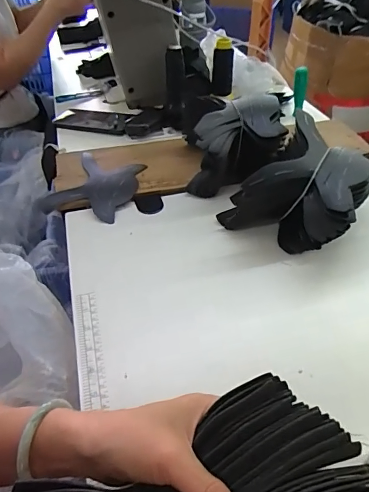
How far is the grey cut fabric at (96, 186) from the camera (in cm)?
61.9
